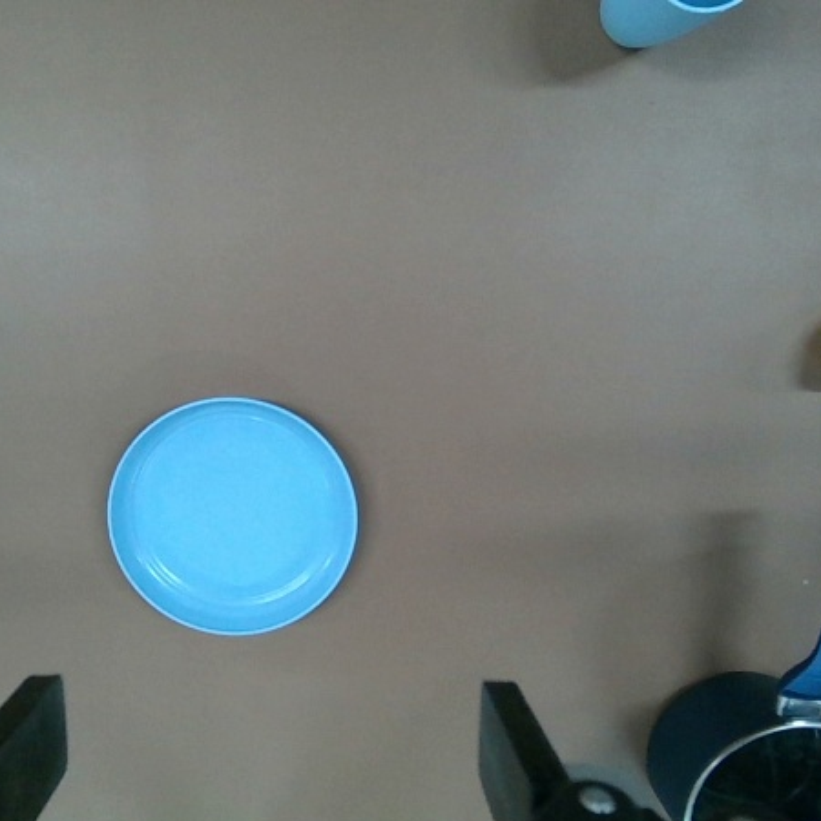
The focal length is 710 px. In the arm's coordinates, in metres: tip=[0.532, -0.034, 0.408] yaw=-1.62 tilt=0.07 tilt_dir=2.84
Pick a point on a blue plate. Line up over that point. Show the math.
Blue plate: at (234, 502)
Where the gripper would land: (316, 420)
Offset right in the image ≈ -0.068 m
Offset up in the image ≈ -0.065 m
Image right, in the arm's axes = (cos(yaw), sin(yaw)) = (cos(-1.62), sin(-1.62)) = (-0.049, -0.999)
Image up, in the arm's axes = (-sin(yaw), cos(yaw)) = (0.999, -0.049)
Move = offset right × image right + offset up × image up = -0.068 × (-0.049, -0.999) + (-0.065) × (0.999, -0.049) = (-0.062, 0.071) m
New position = tip + move = (0.532, -0.034) + (-0.062, 0.071) = (0.470, 0.037) m
Length of the move = √((-0.062)² + 0.071²) = 0.094 m
Already lined up (within 0.02 m)? 0.094 ≥ 0.02, so no
